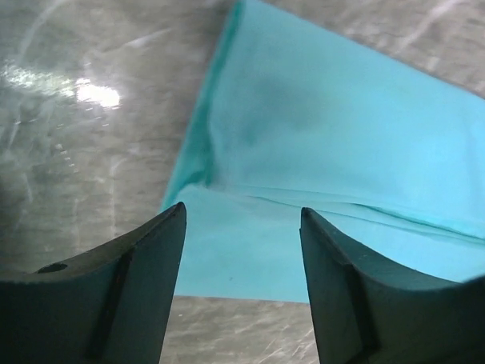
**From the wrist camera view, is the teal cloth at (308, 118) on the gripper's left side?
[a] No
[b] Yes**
a

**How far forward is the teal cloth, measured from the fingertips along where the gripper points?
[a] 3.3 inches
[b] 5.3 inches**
a

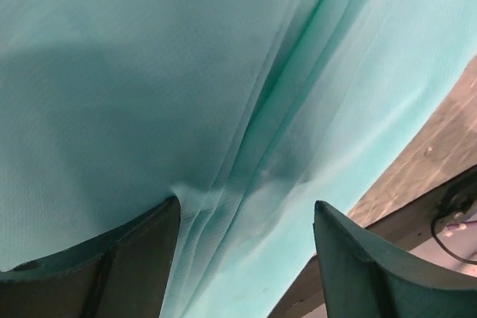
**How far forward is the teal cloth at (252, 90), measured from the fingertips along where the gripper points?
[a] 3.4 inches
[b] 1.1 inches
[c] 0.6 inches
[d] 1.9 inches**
b

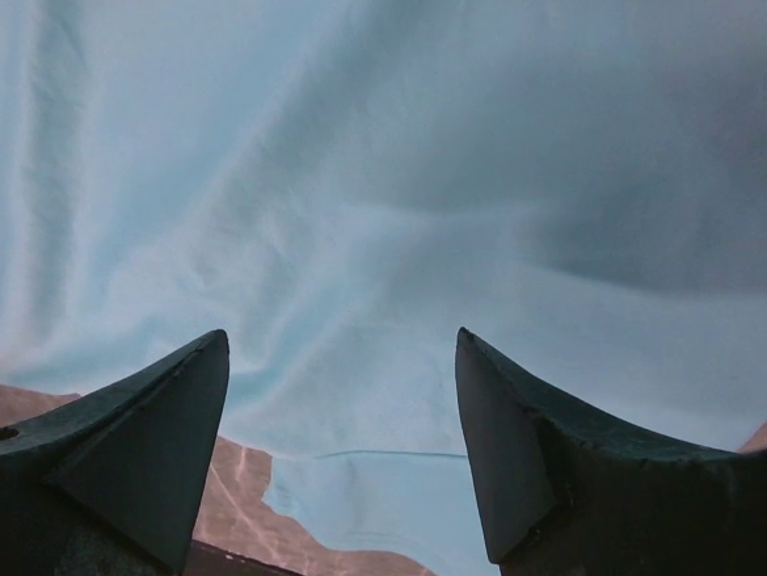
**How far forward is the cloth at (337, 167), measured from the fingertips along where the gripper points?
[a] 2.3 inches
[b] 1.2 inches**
a

